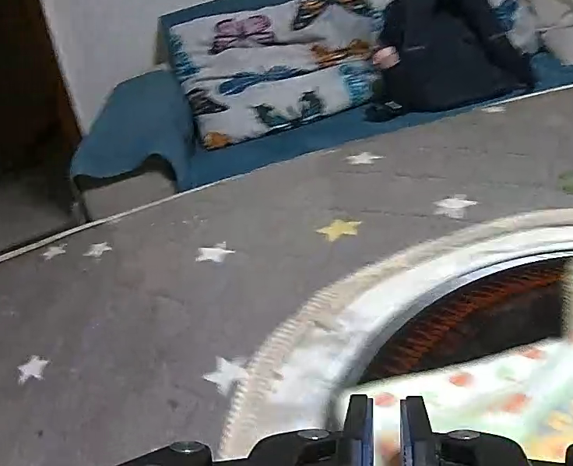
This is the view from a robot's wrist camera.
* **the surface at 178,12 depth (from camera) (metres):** 1.74
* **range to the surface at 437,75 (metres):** 1.36
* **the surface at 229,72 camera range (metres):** 1.62
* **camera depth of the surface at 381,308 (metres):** 0.29
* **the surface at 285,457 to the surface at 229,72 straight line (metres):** 1.61
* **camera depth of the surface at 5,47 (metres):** 3.30
